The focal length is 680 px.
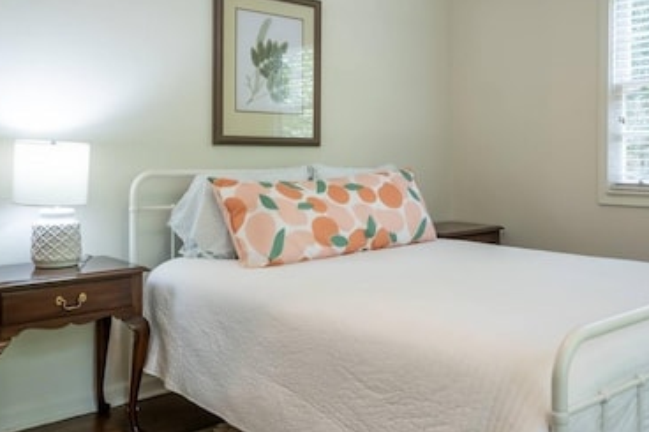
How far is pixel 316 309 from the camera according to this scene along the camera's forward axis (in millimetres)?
1962

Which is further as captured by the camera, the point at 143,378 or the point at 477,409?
the point at 143,378

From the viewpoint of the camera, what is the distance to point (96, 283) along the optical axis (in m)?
2.51

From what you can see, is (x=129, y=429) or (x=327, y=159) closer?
(x=129, y=429)

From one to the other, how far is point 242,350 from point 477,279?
2.55ft

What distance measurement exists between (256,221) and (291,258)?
0.20m

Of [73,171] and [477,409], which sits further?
[73,171]

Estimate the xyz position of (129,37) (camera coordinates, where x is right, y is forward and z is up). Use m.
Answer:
(-0.82, 2.93, 0.76)

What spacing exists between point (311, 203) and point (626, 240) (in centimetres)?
168

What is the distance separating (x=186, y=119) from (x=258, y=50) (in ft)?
1.67

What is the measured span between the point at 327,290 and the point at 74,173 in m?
1.05

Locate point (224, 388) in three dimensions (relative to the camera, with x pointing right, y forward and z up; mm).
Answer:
(-309, 2252, -545)

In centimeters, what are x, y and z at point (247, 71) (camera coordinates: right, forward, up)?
(-37, 328, 70)

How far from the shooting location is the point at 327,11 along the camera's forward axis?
356 cm

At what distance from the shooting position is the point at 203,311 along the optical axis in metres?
2.39

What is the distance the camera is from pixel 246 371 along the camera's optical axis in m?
2.15

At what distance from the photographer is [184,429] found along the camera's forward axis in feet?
8.97

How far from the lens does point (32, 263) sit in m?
2.69

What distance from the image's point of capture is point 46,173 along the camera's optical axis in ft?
8.13

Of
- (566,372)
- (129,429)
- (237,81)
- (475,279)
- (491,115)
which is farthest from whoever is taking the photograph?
(491,115)

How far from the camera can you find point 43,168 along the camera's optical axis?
247cm

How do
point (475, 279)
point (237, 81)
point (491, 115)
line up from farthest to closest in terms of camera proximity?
point (491, 115), point (237, 81), point (475, 279)

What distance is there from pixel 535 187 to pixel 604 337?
2.30 metres
